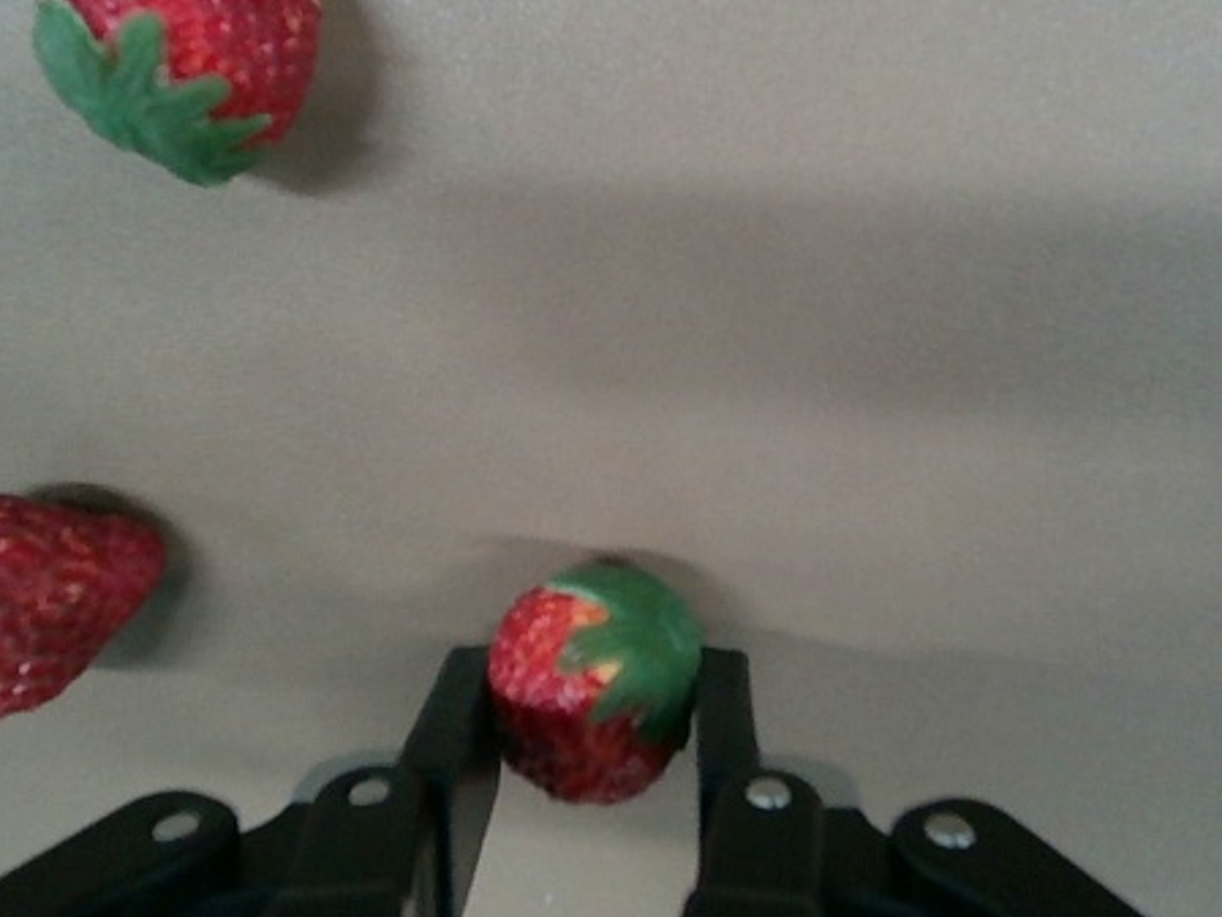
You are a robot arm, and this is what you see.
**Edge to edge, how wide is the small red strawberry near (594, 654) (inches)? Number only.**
1.1

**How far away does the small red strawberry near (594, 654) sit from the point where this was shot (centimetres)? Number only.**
14.2

